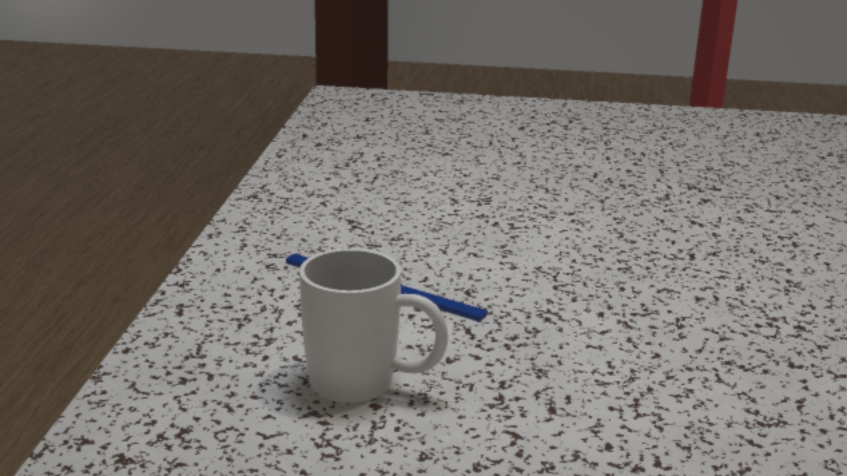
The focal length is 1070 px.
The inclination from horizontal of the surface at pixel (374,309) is 89°.
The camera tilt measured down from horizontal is 24°.
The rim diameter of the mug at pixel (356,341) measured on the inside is 72 millimeters.
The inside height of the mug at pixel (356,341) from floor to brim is 96 millimeters.
